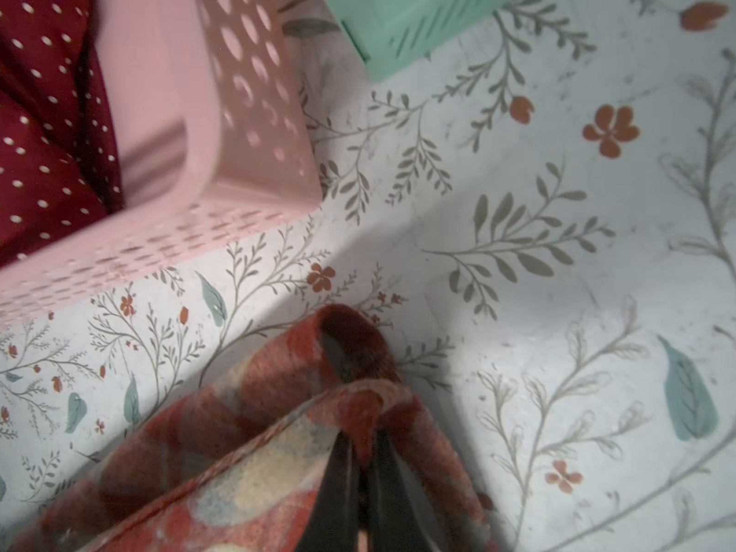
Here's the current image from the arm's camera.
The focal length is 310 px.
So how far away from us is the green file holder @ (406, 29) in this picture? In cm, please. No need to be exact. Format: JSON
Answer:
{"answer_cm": 12}
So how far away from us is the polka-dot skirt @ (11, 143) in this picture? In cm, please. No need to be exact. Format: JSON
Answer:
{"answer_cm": 15}
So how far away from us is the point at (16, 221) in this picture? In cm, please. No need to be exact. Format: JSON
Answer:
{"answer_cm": 15}
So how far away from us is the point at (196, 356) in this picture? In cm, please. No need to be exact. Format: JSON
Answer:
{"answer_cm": 19}
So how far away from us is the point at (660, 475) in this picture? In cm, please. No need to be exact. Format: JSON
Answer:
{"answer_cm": 12}
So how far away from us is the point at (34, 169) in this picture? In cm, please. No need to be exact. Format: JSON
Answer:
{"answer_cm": 16}
